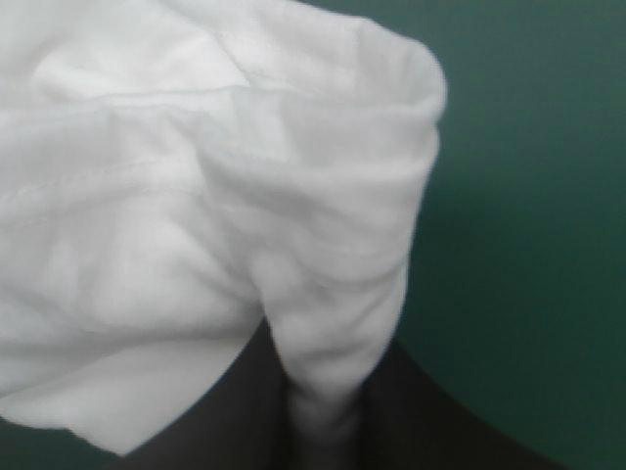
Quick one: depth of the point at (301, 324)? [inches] around 4 inches
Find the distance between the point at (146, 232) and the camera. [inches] around 5 inches
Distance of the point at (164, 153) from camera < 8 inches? yes
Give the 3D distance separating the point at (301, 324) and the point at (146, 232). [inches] around 2 inches
